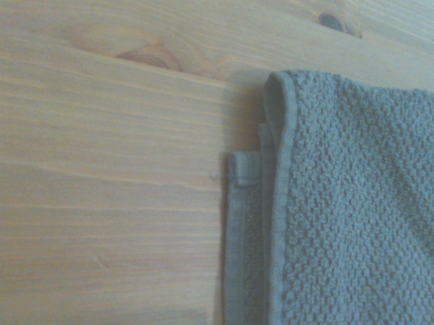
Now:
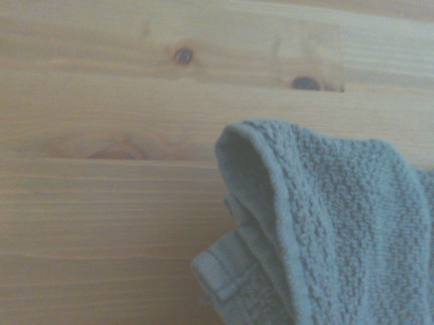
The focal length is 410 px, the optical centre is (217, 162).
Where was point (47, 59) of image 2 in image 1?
out of view
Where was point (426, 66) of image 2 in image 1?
[421, 31]
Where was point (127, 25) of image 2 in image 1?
out of view
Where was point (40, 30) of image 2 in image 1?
out of view
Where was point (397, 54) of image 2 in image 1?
[401, 13]
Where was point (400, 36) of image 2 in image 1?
out of view
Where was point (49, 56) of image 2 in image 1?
out of view
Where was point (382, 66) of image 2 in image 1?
[390, 21]
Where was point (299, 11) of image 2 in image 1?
out of view
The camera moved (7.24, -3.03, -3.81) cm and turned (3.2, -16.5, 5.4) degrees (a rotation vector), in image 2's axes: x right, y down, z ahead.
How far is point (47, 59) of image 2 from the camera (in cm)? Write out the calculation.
Same point in image 1: out of view, so can't triangulate
Depth: about 22.3 cm
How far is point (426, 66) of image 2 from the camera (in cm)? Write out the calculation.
Same point in image 1: (421, 31)
Lens distortion: small
Corrected for the turn = (421, 31) rotated by (-3.2, 16.5, -5.4) degrees = (575, 3)
Disparity in x = 575 - 426 = 149 px
Pixels from centre = 575 - 217 = 358 px
Depth = (focal length * move right - pixels from centre * move ahead) / disparity = (410 * 7.24 - 358 * (-3.81)) / 149 = (2968.4 - (-1363.98)) / 149 = 4332.38 / 149 = 29.1 cm
